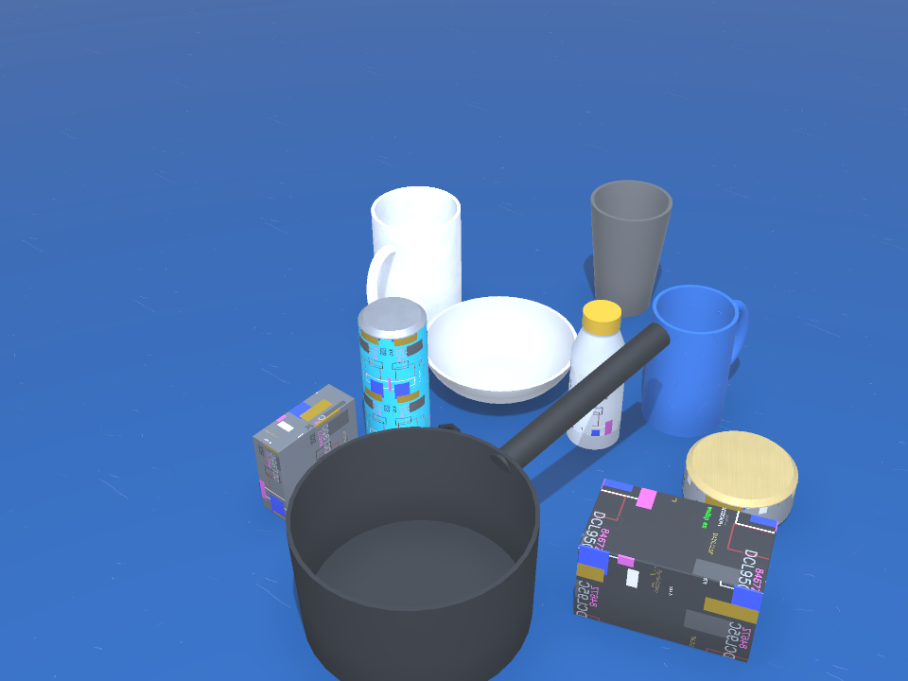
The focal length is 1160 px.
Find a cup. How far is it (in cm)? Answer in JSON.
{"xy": [628, 241], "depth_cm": 104.6}
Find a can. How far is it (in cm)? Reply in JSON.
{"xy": [742, 474], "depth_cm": 88.4}
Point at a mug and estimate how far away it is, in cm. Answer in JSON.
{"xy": [692, 359], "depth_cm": 92.1}
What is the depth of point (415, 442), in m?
0.847
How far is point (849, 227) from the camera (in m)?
1.230
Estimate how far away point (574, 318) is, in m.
1.107
